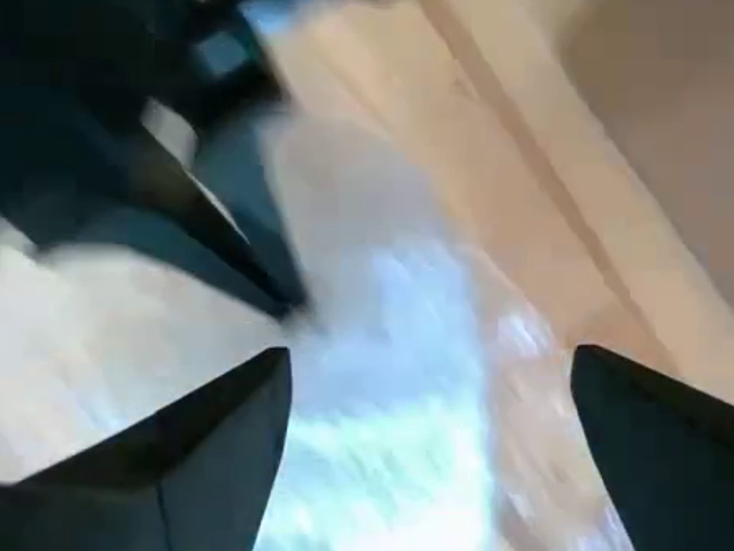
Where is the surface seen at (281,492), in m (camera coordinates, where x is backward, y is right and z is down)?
(-0.281, -0.045, 0.114)

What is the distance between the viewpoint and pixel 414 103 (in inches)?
11.61

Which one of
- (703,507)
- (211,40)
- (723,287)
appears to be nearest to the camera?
(703,507)

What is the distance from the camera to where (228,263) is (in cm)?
16.7

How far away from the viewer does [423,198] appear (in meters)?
0.292

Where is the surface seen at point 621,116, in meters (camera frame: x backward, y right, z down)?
(-0.274, 0.134, -0.084)

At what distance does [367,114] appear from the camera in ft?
0.965

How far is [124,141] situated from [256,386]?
89 mm

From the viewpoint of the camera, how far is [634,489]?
82 millimetres

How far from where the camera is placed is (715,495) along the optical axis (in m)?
0.065

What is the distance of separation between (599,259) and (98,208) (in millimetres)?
250

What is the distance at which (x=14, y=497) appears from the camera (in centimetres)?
3.6

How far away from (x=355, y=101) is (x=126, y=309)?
0.544ft

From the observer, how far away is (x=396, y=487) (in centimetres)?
28.2

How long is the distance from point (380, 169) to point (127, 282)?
147 mm

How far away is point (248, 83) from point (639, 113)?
0.699 ft

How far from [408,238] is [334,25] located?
0.412 feet

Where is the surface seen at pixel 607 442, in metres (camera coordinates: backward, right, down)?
(-0.090, 0.042, 0.029)

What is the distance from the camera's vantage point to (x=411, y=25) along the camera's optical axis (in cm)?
29.7

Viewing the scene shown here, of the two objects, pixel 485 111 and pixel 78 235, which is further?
pixel 485 111

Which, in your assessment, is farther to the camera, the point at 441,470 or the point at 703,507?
the point at 441,470

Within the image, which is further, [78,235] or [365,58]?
[365,58]

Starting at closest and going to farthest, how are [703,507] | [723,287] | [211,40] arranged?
[703,507]
[211,40]
[723,287]
